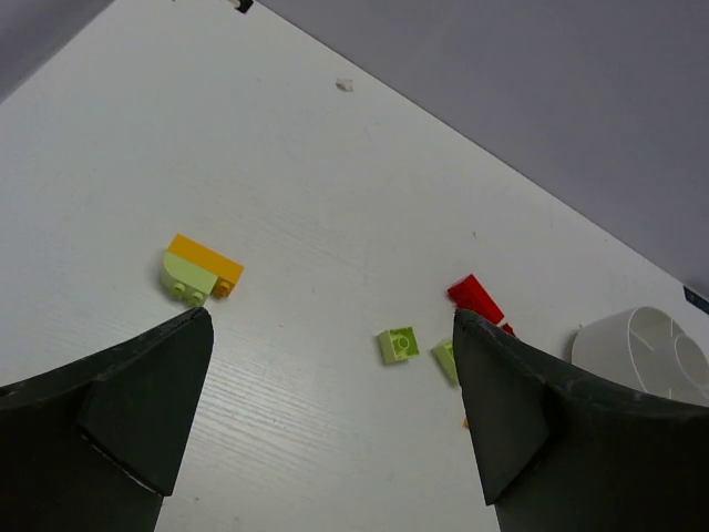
How far off are the gripper fingertips from the small green lego near (x=397, y=343)? Roughly is fine. -> 30 cm.
